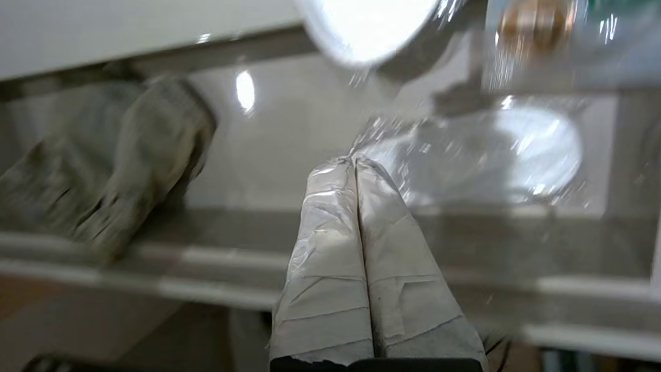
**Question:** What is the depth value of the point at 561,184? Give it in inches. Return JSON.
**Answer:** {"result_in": 17.0}

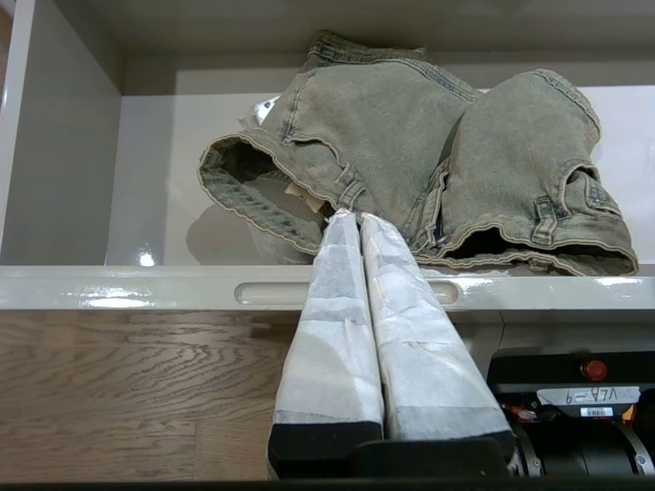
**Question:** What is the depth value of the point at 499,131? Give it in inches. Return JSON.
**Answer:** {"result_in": 15.4}

